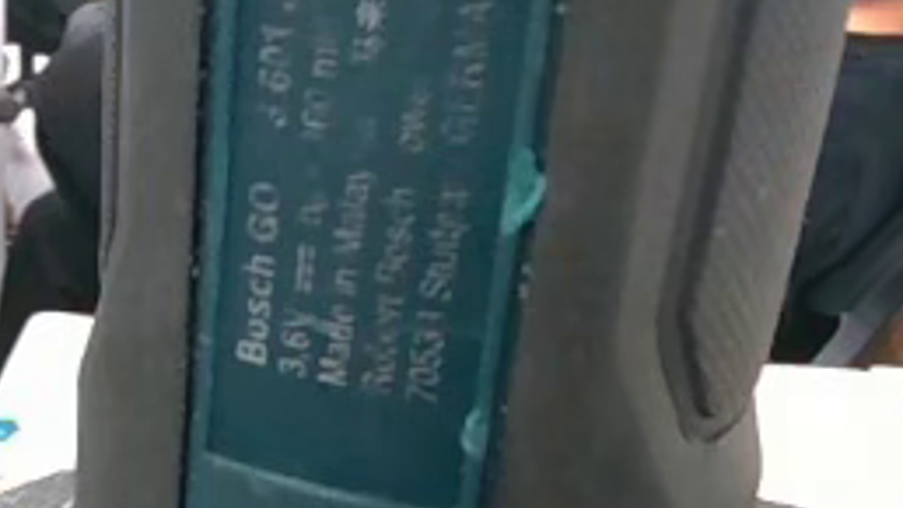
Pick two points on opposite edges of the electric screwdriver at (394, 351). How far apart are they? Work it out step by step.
Actual span ~ 3.2 cm
Edge pixels: (95, 336), (759, 370)
Span in pixels = sqrt((759 - 95)**2 + (370 - 336)**2) = 665 px
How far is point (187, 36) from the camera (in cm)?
6.1
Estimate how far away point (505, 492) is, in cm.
6.3
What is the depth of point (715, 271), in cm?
6.2
